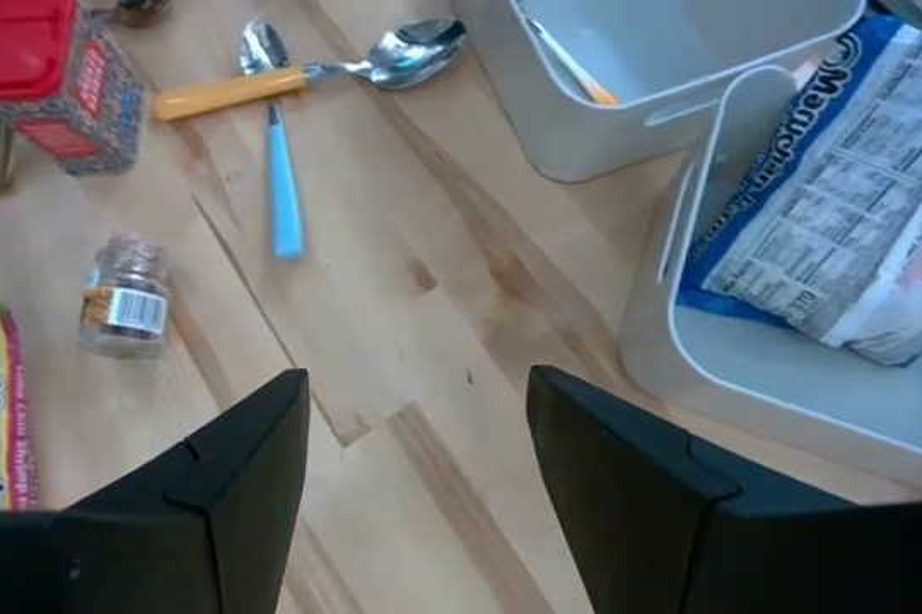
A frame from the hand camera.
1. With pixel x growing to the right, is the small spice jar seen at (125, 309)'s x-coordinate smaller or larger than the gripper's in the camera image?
Smaller.
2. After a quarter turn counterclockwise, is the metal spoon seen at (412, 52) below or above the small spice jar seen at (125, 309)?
Above.
